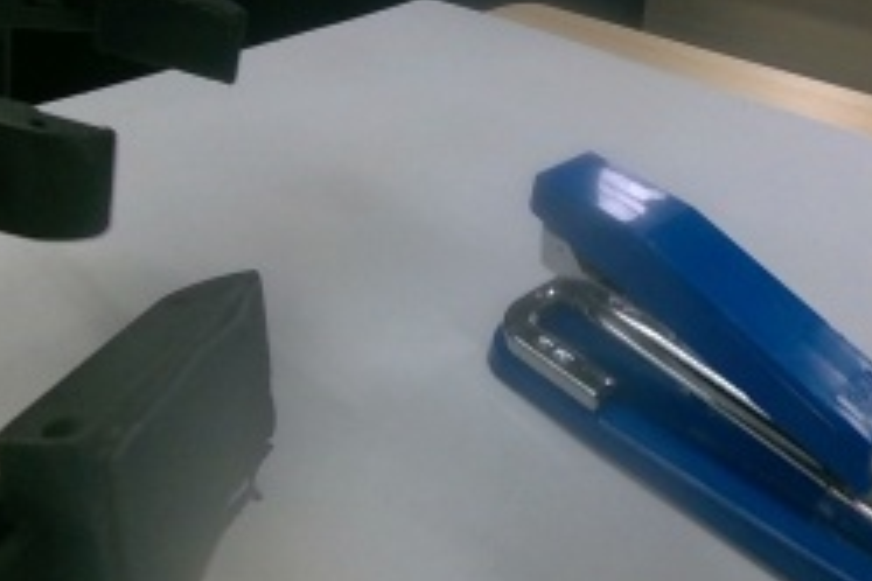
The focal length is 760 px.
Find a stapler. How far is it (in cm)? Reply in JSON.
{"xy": [660, 348], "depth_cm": 20.2}
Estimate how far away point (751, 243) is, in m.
0.289
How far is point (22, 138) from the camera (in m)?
0.128
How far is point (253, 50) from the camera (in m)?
0.494
